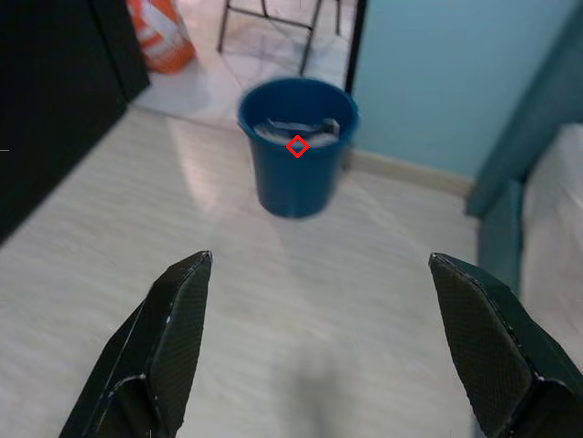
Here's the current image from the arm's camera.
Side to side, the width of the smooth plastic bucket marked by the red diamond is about 23.6cm.
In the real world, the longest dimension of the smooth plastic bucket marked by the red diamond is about 34.4cm.
